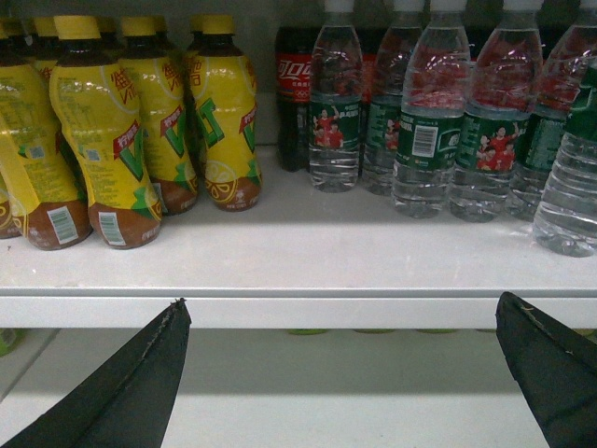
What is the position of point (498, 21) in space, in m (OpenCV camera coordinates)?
(0.180, -0.198, 0.348)

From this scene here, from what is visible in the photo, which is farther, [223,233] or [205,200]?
[205,200]

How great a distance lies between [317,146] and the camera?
0.47 metres

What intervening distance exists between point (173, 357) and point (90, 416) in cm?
2.7

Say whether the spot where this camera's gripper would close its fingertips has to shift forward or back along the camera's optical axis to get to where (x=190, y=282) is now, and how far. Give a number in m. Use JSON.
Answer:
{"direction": "forward", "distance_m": 0.232}

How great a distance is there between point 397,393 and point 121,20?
1.784 ft

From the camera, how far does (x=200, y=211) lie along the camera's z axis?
446 mm

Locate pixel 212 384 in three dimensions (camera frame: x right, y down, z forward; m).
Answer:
(-0.135, 0.217, 0.532)

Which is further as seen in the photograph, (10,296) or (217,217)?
(217,217)

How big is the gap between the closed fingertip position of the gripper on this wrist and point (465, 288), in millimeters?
260

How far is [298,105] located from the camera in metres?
0.49

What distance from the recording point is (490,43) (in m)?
0.35

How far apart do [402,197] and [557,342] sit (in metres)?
0.36

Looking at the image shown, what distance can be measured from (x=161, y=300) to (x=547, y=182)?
379 mm

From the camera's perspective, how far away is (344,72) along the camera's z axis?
1.371 feet

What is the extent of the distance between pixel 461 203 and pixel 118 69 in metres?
0.36

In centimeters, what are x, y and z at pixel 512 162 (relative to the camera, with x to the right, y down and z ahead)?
(21.3, -7.2, 38.6)

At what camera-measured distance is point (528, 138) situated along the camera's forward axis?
1.267ft

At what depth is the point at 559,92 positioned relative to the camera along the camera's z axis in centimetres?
35.5

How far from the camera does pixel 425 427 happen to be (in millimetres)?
475

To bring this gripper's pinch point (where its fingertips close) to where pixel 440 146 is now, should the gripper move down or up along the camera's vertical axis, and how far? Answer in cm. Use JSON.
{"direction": "up", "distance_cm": 11.1}

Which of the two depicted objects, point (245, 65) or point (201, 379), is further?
point (201, 379)

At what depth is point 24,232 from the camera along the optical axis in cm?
35.9

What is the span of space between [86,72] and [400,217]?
0.33m

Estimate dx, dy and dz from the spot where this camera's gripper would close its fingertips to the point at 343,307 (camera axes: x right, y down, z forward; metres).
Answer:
(0.023, 0.042, 0.222)

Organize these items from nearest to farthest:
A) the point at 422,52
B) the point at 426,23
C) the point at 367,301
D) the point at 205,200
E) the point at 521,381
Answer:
1. the point at 521,381
2. the point at 367,301
3. the point at 422,52
4. the point at 426,23
5. the point at 205,200

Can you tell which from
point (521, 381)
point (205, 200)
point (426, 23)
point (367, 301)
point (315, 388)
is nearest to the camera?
point (521, 381)
